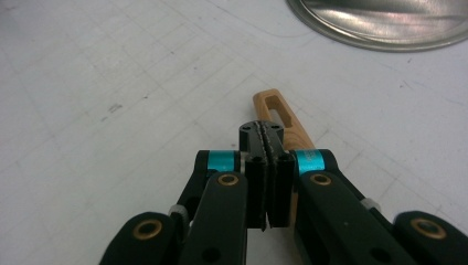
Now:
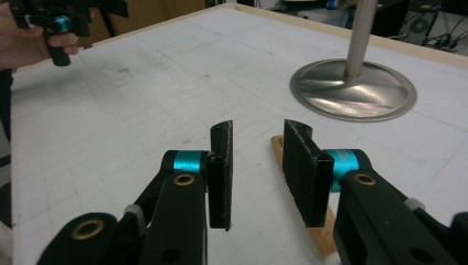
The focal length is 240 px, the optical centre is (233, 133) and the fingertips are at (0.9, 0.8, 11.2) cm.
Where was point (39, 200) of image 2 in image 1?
out of view
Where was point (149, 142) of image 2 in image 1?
[55, 114]
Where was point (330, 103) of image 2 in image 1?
[354, 19]
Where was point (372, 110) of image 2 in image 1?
[427, 30]
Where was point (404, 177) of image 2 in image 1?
out of view
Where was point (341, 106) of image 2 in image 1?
[373, 24]
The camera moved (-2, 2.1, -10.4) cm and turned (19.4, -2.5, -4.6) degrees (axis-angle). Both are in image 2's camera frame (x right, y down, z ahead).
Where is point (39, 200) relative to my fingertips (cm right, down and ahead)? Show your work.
In image 1: out of view, so can't triangulate
Depth by eye ~ 22.2 cm
Right of the camera ~ -18.1 cm
Down from the camera ~ 6.3 cm
From the fingertips = (right, down, depth) - fingertips = (-18.1, 6.3, 22.2) - (0.9, 0.8, 11.2) = (-19.0, 5.5, 11.0) cm
Is that point where the fingertips would close? no
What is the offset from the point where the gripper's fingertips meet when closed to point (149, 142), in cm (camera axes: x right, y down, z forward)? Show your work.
In image 1: (55, 114)
Lens distortion: small
Corrected for the turn = (55, 114) rotated by (-19.4, 2.5, 4.6) degrees = (66, 182)
Shift in x = 66 - 149 = -83 px
Pixels from centre = 66 - 233 = -167 px
Depth = (focal length * move right - pixels from centre * move ahead) / shift = (240 * (-2) - (-167) * (-10.4)) / (-83) = (-480 - 1736.8) / (-83) = -2216.8 / (-83) = 26.7 cm
Right of the camera = (x - centre x) * depth / focal length = (149 - 233) * 26.7 / 240 = -9.3 cm
Down from the camera = (y - centre y) * depth / focal length = (142 - 133) * 26.7 / 240 = 1.0 cm
From the fingertips = (right, down, depth) - fingertips = (-9.3, 1.0, 26.7) - (0.9, 0.8, 11.2) = (-10.2, 0.2, 15.5) cm
Is that point where the fingertips would close? no
